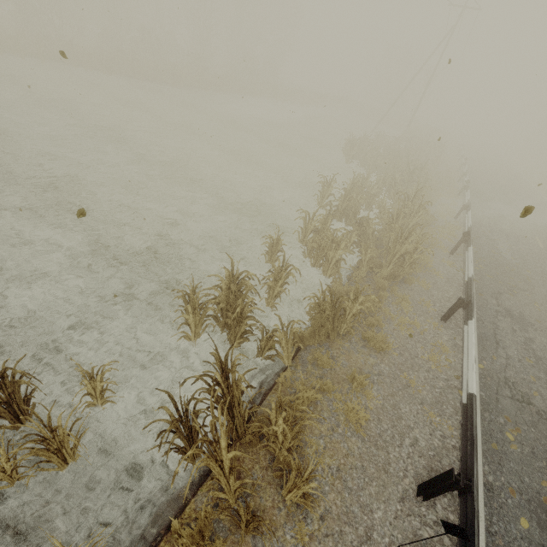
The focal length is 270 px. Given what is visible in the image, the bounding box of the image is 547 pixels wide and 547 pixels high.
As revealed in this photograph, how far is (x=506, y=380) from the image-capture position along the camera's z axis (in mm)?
6598

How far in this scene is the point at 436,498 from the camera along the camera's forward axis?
4488 mm

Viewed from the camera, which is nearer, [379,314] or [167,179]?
[379,314]

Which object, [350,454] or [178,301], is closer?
[350,454]

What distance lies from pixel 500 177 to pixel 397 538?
3446cm

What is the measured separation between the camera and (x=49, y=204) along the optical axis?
8.78 meters

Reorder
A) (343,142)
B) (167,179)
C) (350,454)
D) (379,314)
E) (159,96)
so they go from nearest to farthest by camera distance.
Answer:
(350,454) < (379,314) < (167,179) < (159,96) < (343,142)

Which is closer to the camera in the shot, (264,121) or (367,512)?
(367,512)

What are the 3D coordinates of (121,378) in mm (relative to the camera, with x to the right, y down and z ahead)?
(-2910, 2008, 5246)

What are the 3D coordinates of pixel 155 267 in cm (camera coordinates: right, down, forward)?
(-337, -16, 778)

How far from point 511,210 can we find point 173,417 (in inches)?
939

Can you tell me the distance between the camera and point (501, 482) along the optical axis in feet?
15.6

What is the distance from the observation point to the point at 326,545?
3764 mm

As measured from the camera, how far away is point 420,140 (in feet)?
89.4

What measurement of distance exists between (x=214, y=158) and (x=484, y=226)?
15.5 meters

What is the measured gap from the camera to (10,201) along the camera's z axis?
8414mm

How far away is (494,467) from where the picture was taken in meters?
4.94

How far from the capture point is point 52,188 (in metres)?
9.49

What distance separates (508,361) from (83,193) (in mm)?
14145

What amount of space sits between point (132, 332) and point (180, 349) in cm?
116

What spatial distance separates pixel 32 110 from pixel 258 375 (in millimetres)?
18539

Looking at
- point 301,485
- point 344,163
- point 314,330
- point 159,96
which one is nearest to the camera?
point 301,485
